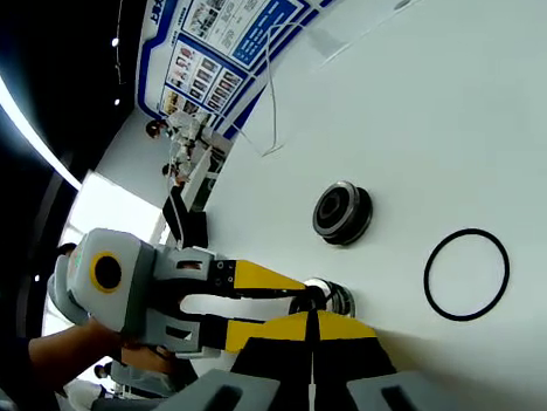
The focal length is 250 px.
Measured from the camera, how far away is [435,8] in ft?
0.593

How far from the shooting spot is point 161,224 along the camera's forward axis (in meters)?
3.982

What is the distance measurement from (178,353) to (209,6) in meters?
2.665

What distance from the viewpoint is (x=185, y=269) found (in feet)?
0.558

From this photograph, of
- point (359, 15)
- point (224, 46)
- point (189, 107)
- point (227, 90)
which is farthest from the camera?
point (189, 107)

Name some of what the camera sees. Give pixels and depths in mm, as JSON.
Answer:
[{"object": "wheel", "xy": [326, 294], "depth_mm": 131}]

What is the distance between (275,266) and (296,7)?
225.9 centimetres

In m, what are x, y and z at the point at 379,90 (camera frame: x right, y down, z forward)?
(0.103, -0.116, 0.213)

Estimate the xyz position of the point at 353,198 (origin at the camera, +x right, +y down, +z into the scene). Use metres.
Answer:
(0.050, -0.004, 0.149)

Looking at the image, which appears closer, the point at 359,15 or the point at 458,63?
the point at 458,63

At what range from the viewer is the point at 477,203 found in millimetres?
90

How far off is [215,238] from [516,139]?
0.478 meters

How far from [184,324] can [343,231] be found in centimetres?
12.4

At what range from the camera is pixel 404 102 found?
0.171 meters

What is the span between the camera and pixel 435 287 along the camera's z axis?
94mm

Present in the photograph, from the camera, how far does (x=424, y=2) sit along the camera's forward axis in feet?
0.682

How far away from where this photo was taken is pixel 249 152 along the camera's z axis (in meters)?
0.562

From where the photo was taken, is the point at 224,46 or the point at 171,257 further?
the point at 224,46
